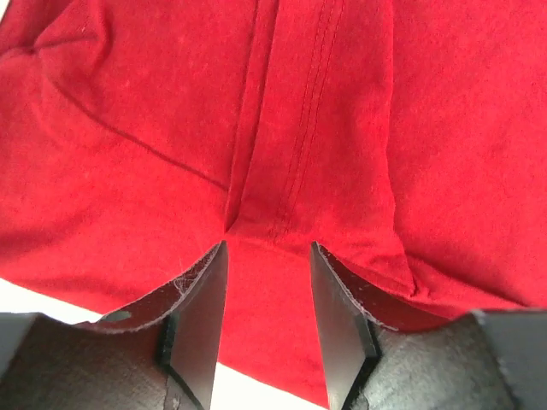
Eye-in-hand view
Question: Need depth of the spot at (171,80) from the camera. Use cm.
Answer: Roughly 13.9 cm.

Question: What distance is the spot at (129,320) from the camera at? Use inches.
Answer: Roughly 2.7 in.

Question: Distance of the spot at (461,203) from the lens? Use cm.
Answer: Roughly 17.6 cm.

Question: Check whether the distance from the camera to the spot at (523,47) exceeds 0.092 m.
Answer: Yes.

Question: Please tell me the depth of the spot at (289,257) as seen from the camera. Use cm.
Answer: Roughly 18.0 cm.

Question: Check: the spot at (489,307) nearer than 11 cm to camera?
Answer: No.

